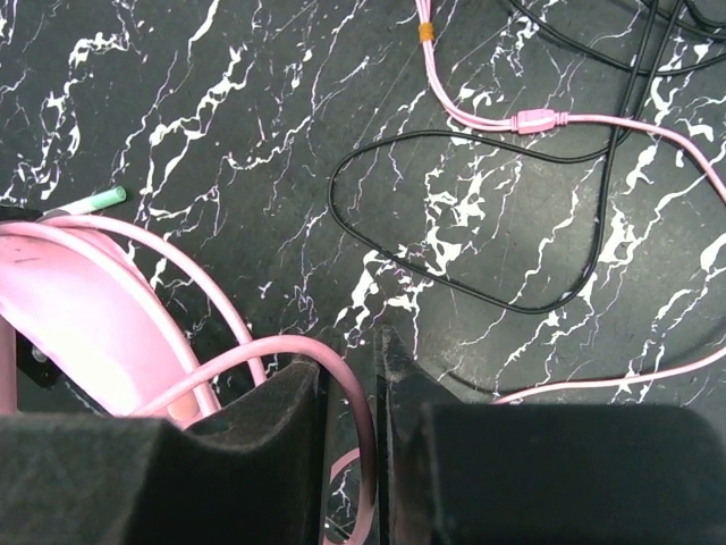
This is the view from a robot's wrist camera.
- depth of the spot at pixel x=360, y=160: 14.7 inches.
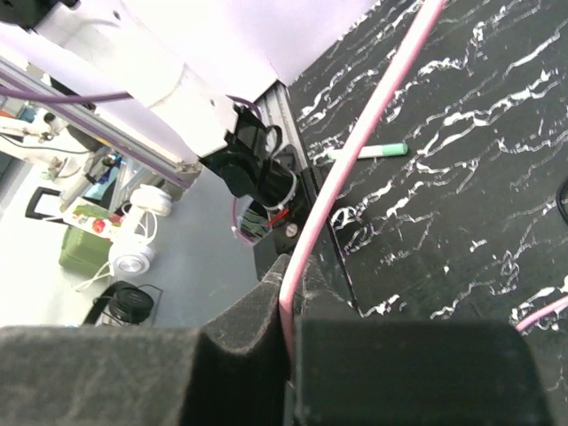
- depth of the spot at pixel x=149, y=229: 34.0 inches.
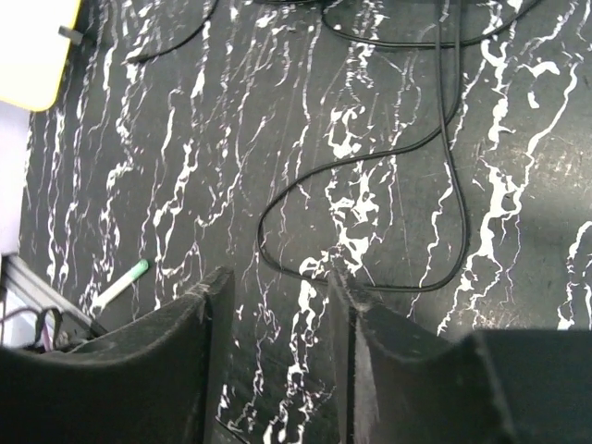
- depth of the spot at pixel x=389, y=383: 2.9 inches.
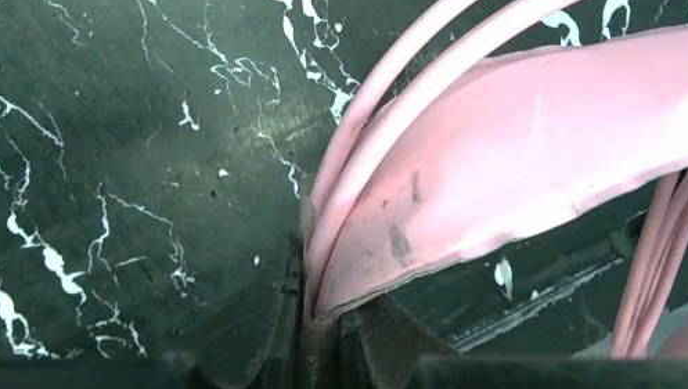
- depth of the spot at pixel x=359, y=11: 12.5 inches.
